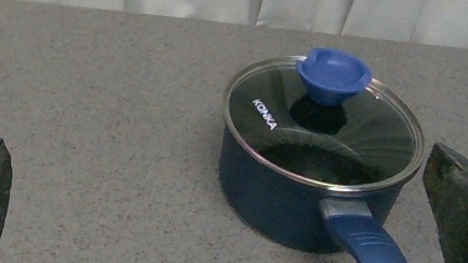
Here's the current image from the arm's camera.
Query: What's the distance to the pot seen at (322, 147) from the camera position, in cm?
Result: 39.0 cm.
Query: Compared with the jaws, is the pot seen at (322, 147) on the left or the right?
Result: Right.
